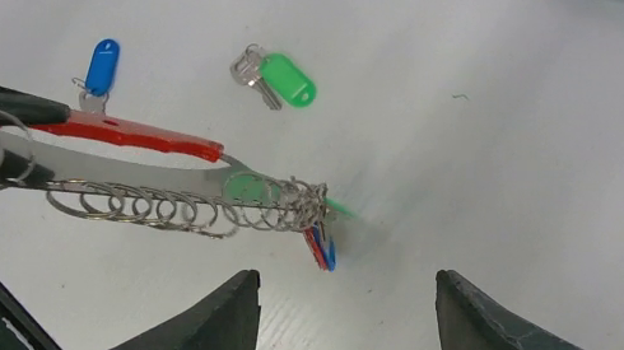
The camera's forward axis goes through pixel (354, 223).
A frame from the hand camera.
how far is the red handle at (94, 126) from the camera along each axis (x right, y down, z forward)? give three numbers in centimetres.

(-10.5, -3.9, 20.0)

